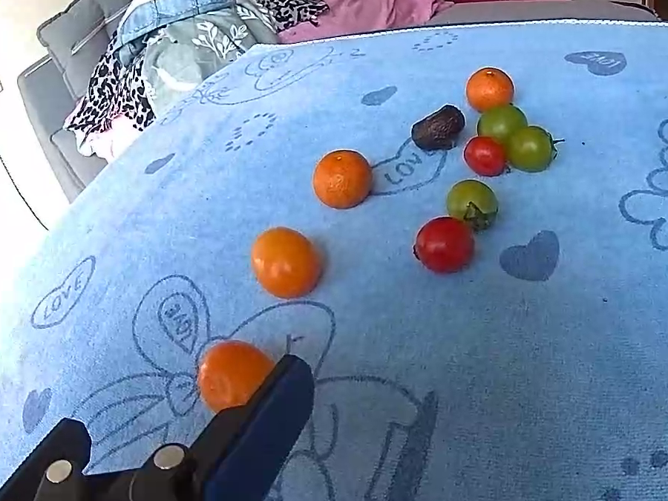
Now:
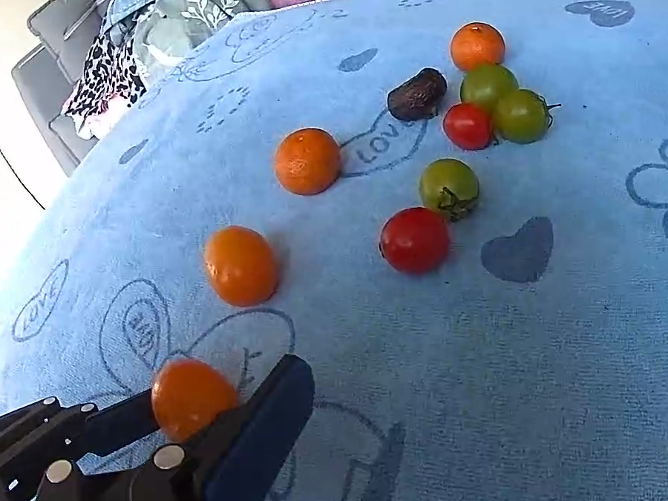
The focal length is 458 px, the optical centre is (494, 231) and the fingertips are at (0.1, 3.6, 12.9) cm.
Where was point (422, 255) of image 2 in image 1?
[451, 257]
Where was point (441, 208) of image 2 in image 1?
[467, 220]
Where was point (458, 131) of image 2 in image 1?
[477, 159]
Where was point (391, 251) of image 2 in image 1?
[424, 253]
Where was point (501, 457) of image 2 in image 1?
[521, 417]
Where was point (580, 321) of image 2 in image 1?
[583, 310]
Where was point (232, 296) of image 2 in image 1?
[278, 289]
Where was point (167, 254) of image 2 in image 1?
[203, 255]
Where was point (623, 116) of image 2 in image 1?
[617, 151]
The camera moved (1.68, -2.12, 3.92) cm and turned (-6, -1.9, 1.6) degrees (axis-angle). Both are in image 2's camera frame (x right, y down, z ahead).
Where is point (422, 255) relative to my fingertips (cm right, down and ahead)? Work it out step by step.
Same point in image 1: (451, 257)
Lens distortion: small
With the camera's turn undone = (451, 257) rotated by (6, 1.9, -1.6) degrees = (466, 210)
Parallax in y = 210 − 255 = -45 px
Pixels from centre = 210 − 231 = -21 px
Depth = (focal length × move down − pixels from centre × move ahead) / parallax = (458 × (-2.12) − (-21) × 3.92) / (-45) = (-970.96 − (-82.32)) / (-45) = -888.64 / (-45) = 19.7 cm
Right of the camera = (x − centre x) × depth / focal length = (422 − 494) × 19.7 / 458 = -3.1 cm
Down from the camera = (y − centre y) × depth / focal length = (255 − 231) × 19.7 / 458 = 1.0 cm
Offset = (right, down, depth) − fingertips = (-3.1, 1.0, 19.7) − (0.1, 3.6, 12.9) = (-3.2, -2.6, 6.8) cm
If I closed now, would that point be between the fingertips? no
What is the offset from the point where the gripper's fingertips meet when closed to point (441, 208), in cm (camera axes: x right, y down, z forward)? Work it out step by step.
Same point in image 1: (467, 220)
Lens distortion: small
With the camera's turn undone = (467, 220) rotated by (6, 1.9, -1.6) degrees = (481, 172)
Parallax in x = 481 − 441 = 40 px
Pixels from centre = 481 − 494 = -13 px
Depth = (focal length × move right − pixels from centre × move ahead) / parallax = (458 × 1.68 − (-13) × 3.92) / 40 = (769.44 − (-50.96)) / 40 = 820.4 / 40 = 20.5 cm
Right of the camera = (x − centre x) × depth / focal length = (441 − 494) × 20.5 / 458 = -2.4 cm
Down from the camera = (y − centre y) × depth / focal length = (208 − 231) × 20.5 / 458 = -1.0 cm
Offset = (right, down, depth) − fingertips = (-2.4, -1.0, 20.5) − (0.1, 3.6, 12.9) = (-2.5, -4.6, 7.6) cm
If I closed now, would that point be between the fingertips? no
